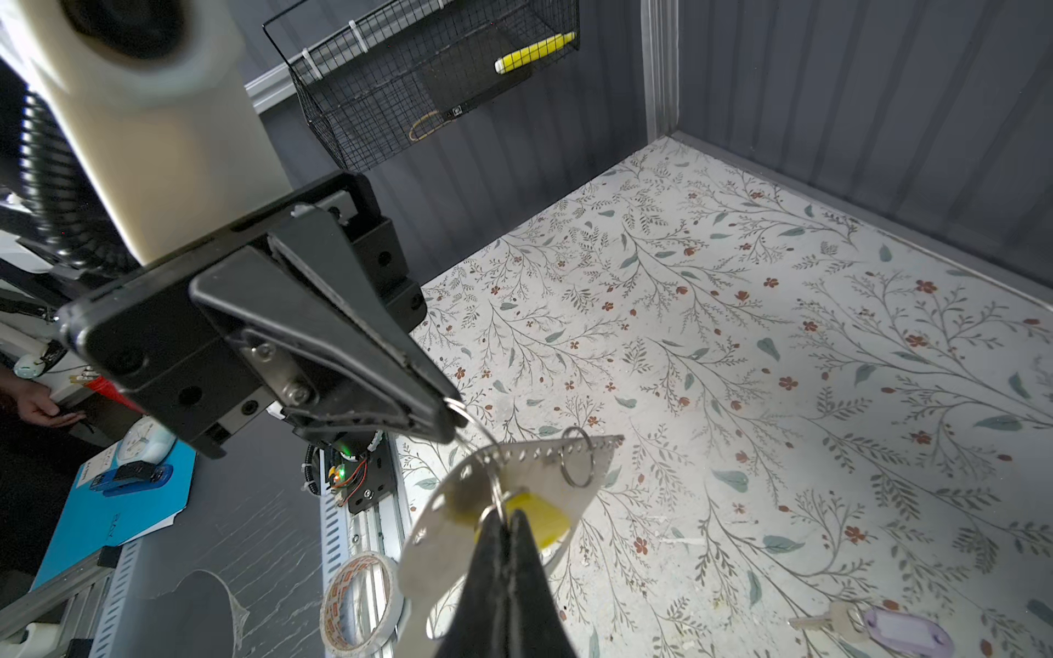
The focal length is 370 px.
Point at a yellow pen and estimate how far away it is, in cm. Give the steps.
Location: (532, 51)
Edge pixels: (495, 68), (575, 35)
Span in pixels = √((575 - 495)² + (68 - 35)²) = 87 px
Real span ≈ 12.1 cm
Depth = focal length × real span / span in pixels = 370 × 12.1 / 87 = 51.5 cm
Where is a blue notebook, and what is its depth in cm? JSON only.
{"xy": [130, 513], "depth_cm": 64.2}
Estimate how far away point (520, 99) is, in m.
0.674
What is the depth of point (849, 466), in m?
0.353
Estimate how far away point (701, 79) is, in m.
0.675
